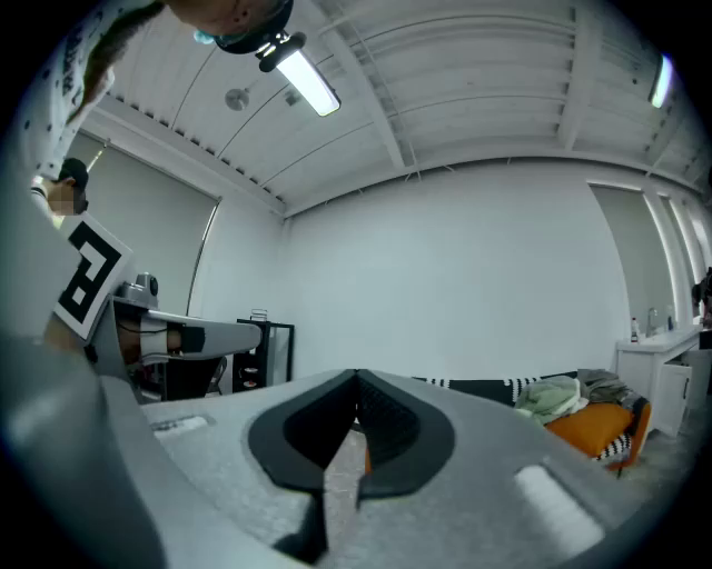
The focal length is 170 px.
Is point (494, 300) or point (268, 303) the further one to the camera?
point (268, 303)

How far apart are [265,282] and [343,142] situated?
1982 millimetres

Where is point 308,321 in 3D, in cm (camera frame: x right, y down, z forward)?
(-54.6, 41.0, 187.7)

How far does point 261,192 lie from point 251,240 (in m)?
0.722

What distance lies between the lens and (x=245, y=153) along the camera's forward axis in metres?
1.452

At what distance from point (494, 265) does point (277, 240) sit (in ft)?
8.820

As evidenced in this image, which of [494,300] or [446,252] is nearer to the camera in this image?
[494,300]

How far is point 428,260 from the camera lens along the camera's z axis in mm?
1400

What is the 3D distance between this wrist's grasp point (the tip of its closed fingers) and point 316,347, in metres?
1.800

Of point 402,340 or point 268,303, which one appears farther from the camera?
point 268,303

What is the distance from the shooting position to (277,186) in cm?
201.7

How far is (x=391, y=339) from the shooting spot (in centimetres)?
140.2

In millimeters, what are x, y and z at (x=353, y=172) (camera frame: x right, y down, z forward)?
(-34, -1381, 1814)

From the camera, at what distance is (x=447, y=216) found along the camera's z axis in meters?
1.395

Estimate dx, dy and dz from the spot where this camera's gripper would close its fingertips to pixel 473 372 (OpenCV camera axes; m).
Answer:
(0.892, 0.601, 0.928)

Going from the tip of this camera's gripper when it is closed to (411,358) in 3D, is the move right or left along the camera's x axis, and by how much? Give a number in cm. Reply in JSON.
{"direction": "right", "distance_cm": 46.0}

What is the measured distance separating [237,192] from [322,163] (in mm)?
1240

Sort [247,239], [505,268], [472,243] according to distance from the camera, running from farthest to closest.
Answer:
[247,239]
[472,243]
[505,268]

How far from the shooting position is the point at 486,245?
1.184 meters

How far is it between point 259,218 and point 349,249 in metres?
1.479

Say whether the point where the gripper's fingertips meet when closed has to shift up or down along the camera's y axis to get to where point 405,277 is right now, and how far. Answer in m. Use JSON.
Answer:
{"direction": "up", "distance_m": 0.134}

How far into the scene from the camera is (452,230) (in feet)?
4.432

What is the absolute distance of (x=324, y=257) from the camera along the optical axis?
6.522 feet

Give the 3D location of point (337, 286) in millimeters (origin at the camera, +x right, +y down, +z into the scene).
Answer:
(-198, -1, 1794)

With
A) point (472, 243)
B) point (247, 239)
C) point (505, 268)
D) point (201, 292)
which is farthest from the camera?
point (247, 239)

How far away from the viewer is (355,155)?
1.572 metres

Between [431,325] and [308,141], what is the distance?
2.143 meters
